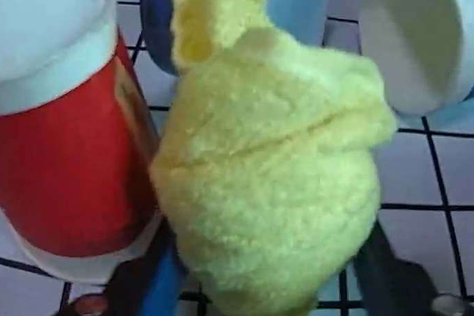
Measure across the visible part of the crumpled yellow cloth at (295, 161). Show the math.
Physical size ≈ 5.0 cm
Edge pixels: (159, 147), (377, 170)
Size in the image = √((377 − 159)² + (170 − 147)²) = 219 px
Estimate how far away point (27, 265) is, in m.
0.123
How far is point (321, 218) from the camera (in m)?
0.089
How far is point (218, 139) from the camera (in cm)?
8.5
